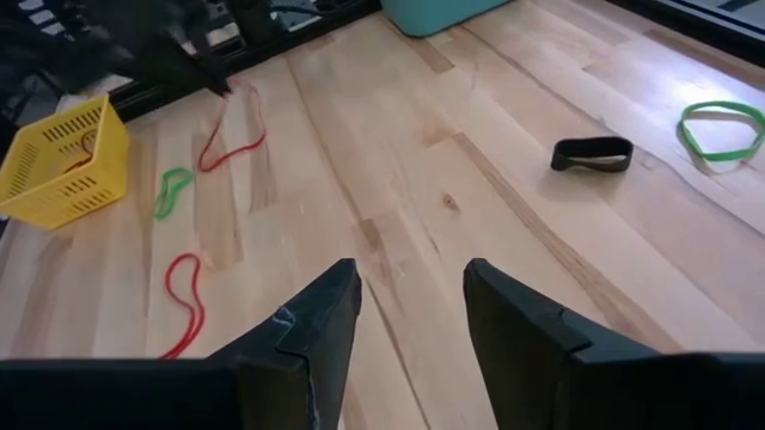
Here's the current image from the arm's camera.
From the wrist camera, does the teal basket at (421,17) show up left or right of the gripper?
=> right
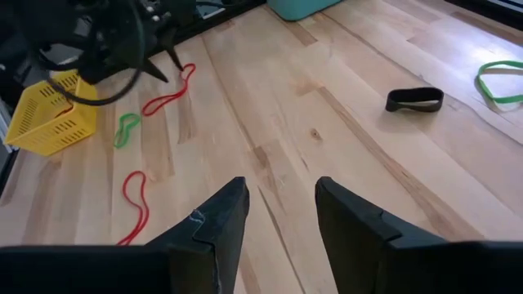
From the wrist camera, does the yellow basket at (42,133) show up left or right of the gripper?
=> left
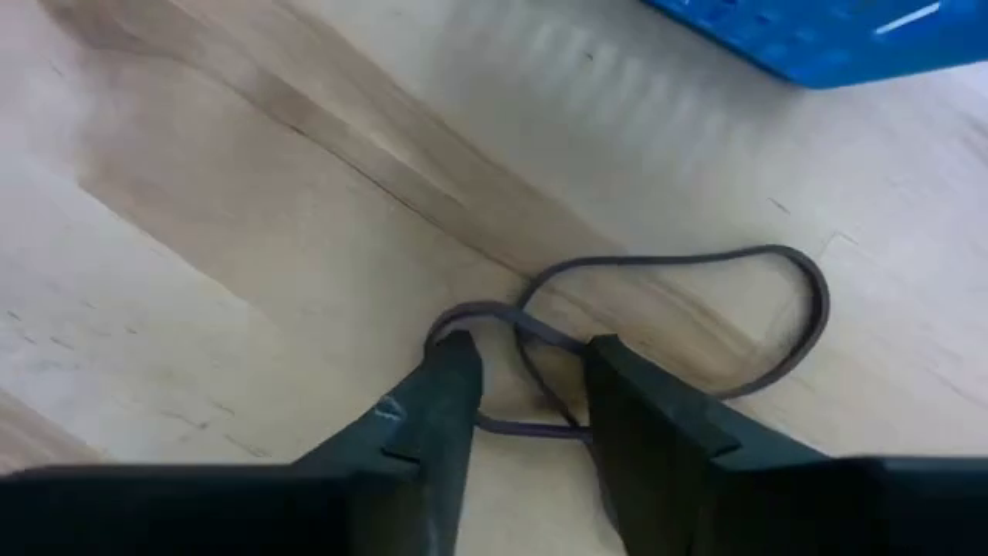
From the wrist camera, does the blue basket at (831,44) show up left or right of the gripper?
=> right
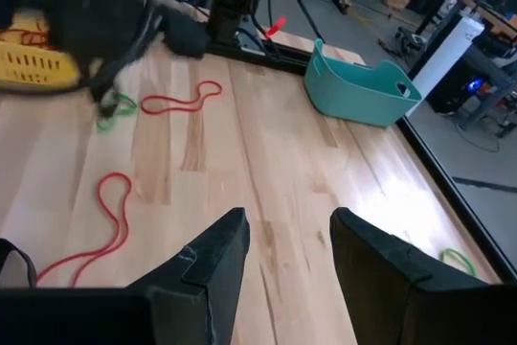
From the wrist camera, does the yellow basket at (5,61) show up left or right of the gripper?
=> left
